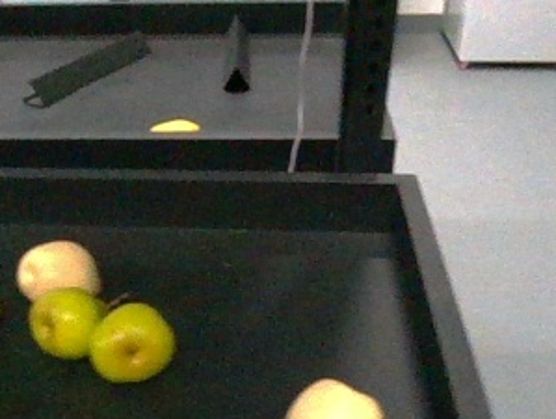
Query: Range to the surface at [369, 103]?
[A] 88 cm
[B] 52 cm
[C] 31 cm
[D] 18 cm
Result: A
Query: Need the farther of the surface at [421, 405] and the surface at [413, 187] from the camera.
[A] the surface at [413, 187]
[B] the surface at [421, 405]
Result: A
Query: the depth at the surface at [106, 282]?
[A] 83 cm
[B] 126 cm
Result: A
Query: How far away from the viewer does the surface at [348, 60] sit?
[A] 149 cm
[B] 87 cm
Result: B
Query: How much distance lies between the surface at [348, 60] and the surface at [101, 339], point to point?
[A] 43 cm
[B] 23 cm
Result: A
